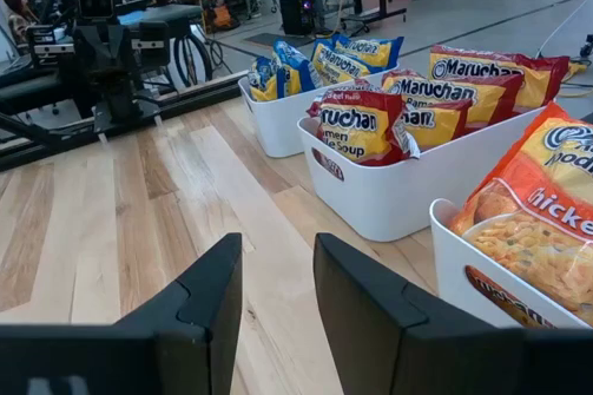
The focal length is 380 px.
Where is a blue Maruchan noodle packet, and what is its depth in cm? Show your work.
Position in the image: (375, 52)
Edges: (336, 51), (397, 53)
Span in the image = √((397 - 336)² + (53 - 51)²) = 61 px
Real span ≈ 8.6 cm
Depth = focal length · real span / span in the image = 380 · 8.6 / 61 = 53.6 cm
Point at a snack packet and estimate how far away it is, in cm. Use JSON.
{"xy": [535, 218], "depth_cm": 18.4}
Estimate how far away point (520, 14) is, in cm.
345.0
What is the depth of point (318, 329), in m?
0.269
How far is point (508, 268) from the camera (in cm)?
19.4
